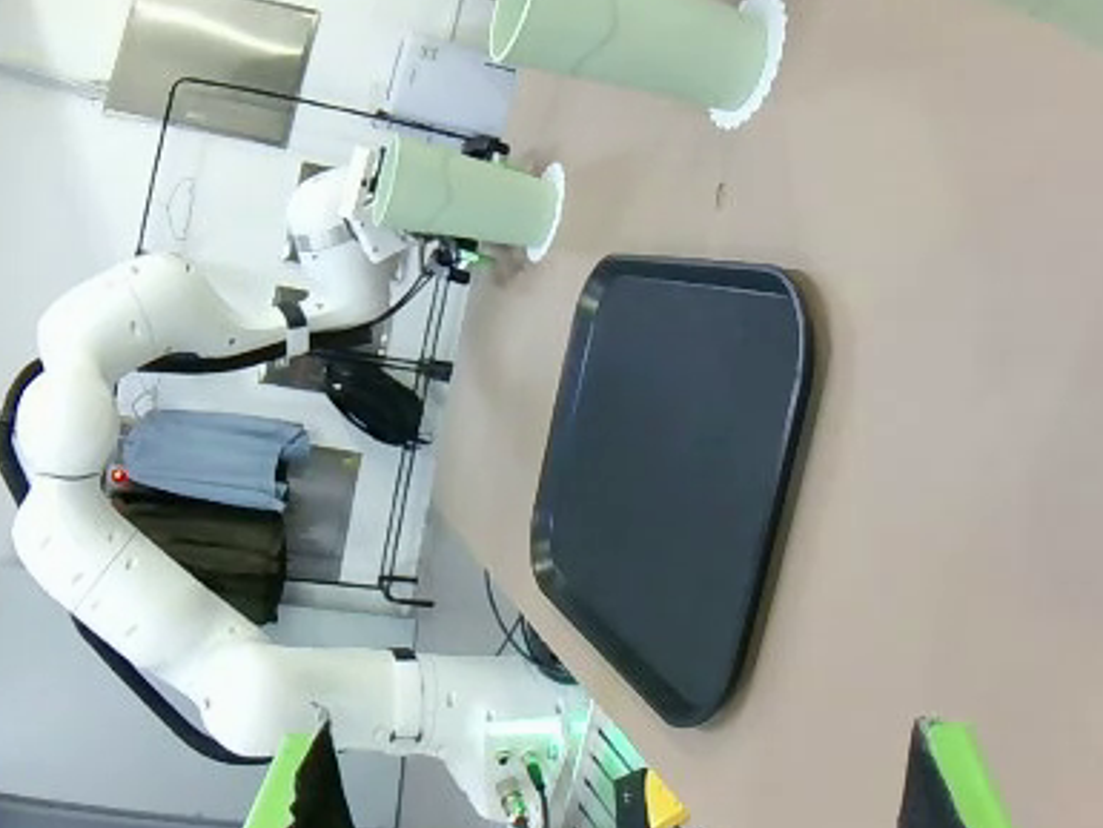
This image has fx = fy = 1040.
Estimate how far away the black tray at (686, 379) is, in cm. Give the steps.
Physical size ≈ 26.4 cm
Edge pixels: (625, 675), (711, 263)
Size in pixels = √((711 − 625)² + (675 − 263)²) = 421 px
Depth = focal length × physical size ÷ size in pixels = 1040 × 26.4 ÷ 421 = 65.2 cm
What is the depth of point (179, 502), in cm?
401.4
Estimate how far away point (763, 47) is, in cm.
60.7
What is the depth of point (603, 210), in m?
0.834
